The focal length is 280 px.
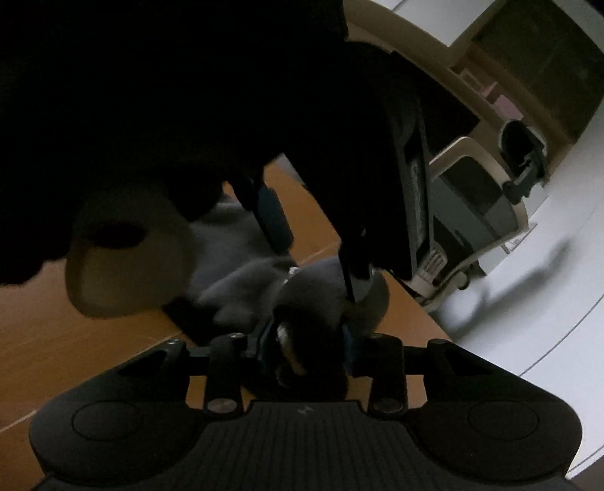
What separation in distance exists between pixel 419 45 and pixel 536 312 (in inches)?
58.13

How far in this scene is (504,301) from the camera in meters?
0.919

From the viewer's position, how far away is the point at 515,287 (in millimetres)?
909

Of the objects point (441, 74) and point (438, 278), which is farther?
point (441, 74)

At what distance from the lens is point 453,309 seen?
4.186 feet

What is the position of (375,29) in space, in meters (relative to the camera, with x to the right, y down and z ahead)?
(0.461, -1.474, 1.338)

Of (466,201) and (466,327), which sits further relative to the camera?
(466,327)

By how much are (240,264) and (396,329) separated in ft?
0.721

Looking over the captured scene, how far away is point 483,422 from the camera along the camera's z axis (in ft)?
0.142

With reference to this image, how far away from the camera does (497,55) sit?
1012mm

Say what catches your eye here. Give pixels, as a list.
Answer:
- table (76, 351)

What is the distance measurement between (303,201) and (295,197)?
0.018 meters

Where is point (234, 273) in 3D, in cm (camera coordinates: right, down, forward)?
(-5.2, 1.2, 20.8)

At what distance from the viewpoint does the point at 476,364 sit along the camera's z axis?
0.231ft

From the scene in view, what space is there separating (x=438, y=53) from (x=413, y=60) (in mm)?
314

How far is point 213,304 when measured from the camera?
0.588 ft

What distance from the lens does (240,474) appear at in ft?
0.119

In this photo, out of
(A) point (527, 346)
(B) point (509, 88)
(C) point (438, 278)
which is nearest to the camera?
(A) point (527, 346)
